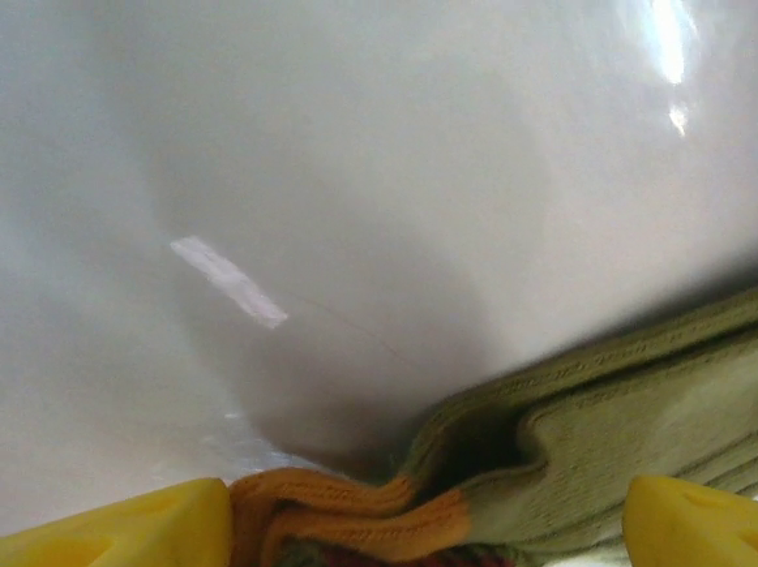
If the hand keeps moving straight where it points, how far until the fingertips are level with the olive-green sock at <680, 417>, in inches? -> Around 1.1 in
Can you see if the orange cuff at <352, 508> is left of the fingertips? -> Yes
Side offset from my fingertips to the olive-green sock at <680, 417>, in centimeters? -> 5.9 cm right
